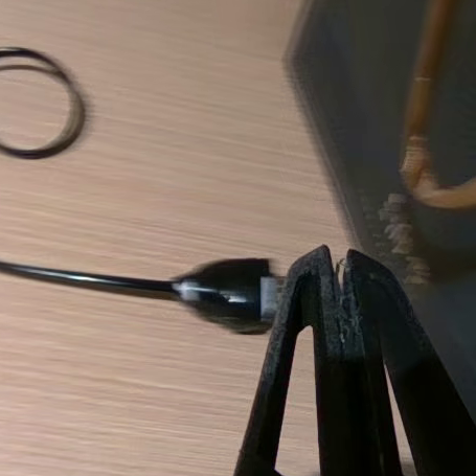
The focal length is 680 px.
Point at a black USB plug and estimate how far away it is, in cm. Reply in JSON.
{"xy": [225, 289], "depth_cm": 28.5}
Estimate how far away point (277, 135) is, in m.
0.354
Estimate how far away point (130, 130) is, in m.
0.338
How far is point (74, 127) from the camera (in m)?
0.332
